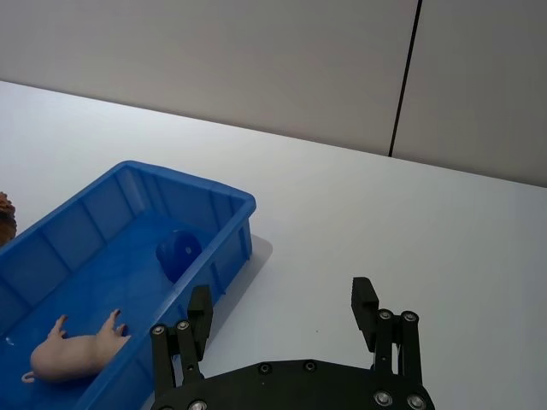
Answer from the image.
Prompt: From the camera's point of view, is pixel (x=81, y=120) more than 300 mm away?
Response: Yes.

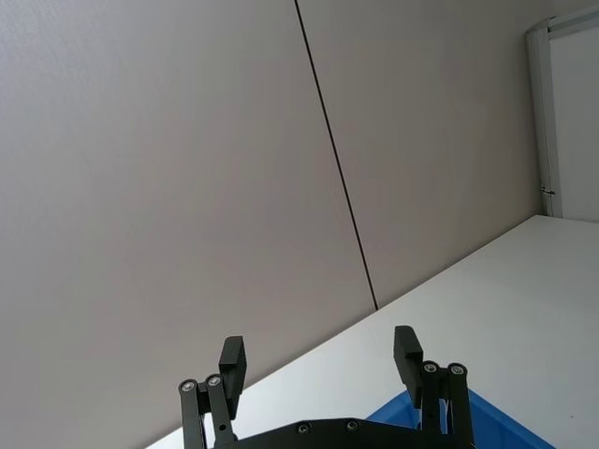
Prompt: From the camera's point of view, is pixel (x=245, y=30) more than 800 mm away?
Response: No.

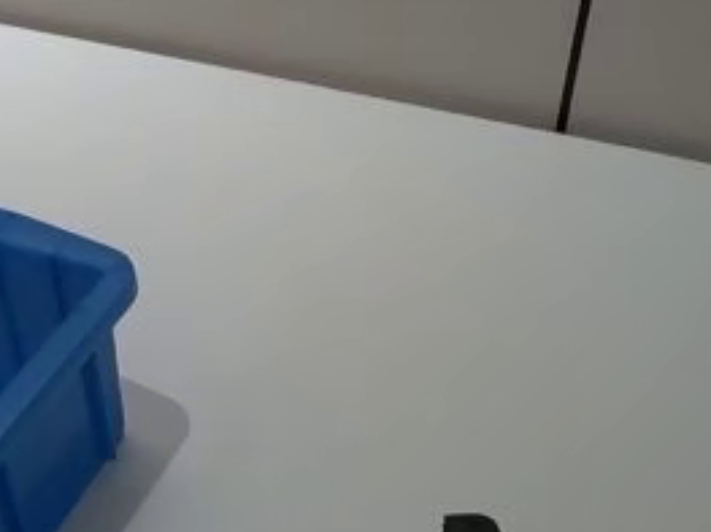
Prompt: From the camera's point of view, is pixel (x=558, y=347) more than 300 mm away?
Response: Yes.

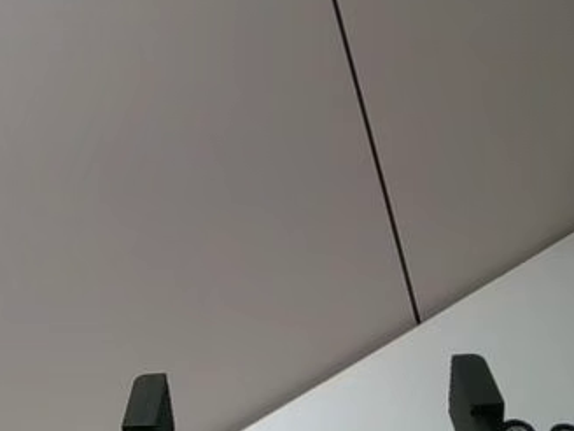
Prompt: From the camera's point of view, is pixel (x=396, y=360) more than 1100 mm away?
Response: No.

